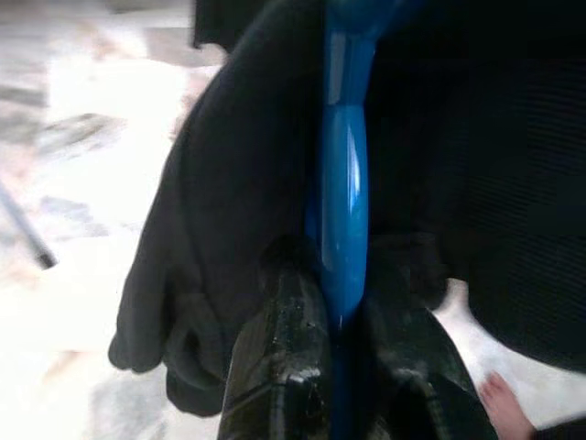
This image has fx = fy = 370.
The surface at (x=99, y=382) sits 678 mm from the camera.
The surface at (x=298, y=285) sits 70 mm from the camera.
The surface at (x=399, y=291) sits 71 mm from the camera.
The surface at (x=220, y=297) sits 130 mm from the camera.
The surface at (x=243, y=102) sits 88 mm from the camera.
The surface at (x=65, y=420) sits 637 mm from the camera.
